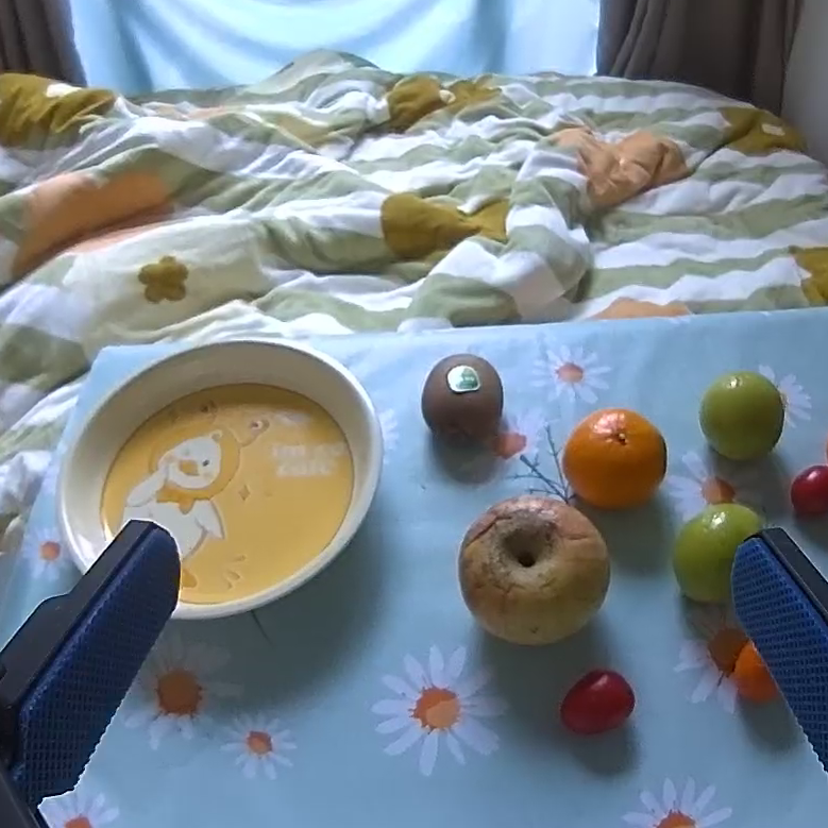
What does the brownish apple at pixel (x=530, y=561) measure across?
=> 7.0 cm.
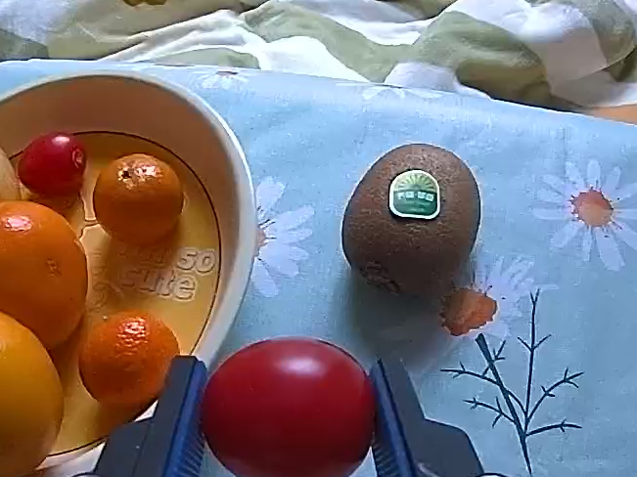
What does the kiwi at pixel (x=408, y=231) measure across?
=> 4.8 cm.
